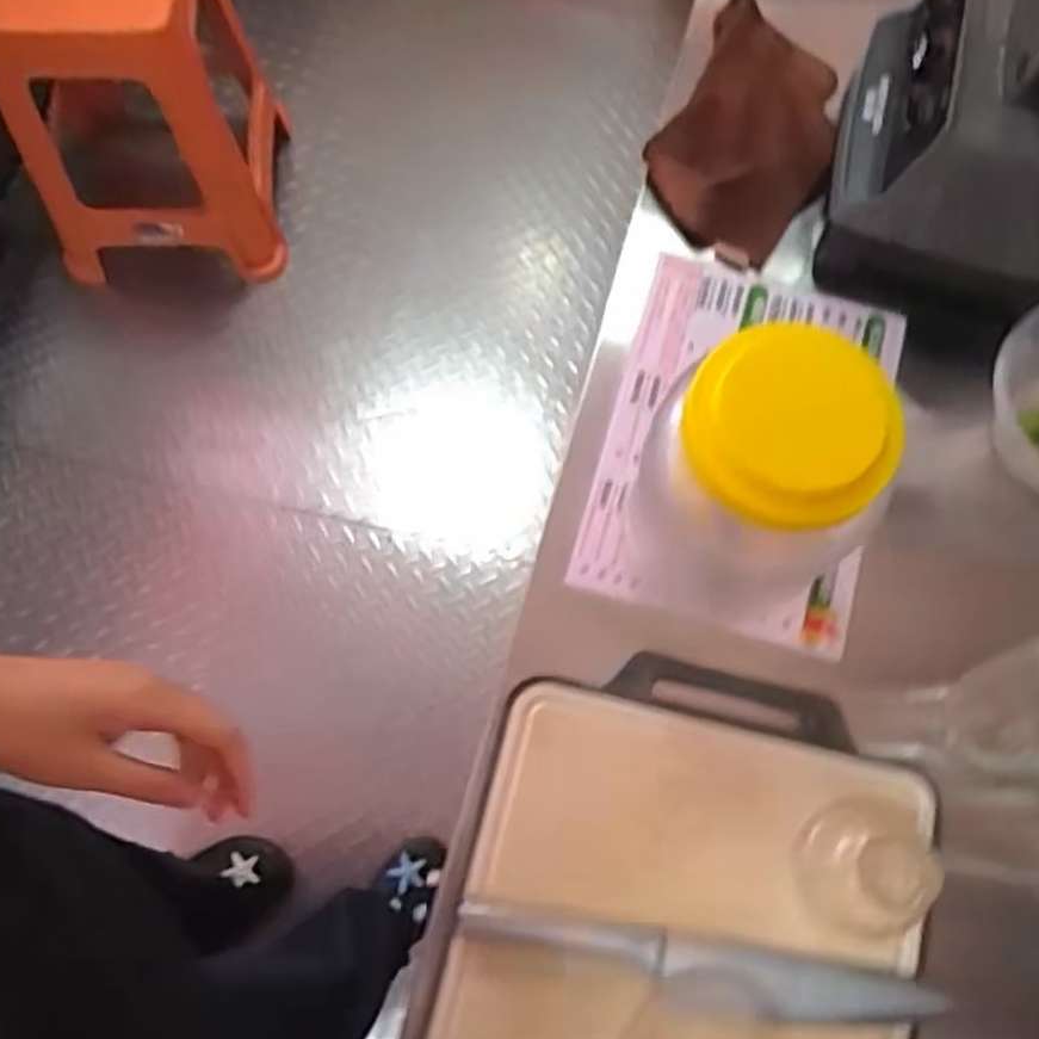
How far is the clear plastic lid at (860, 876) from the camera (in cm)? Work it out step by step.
Edge pixels: (794, 870), (942, 870)
True size ≈ 9.3 cm
Size in pixels = 942 - 794 = 148 px
Focal length ≈ 910 px
Distance = focal length * true size / size in pixels = 910 * 9.3 / 148 = 57.2 cm
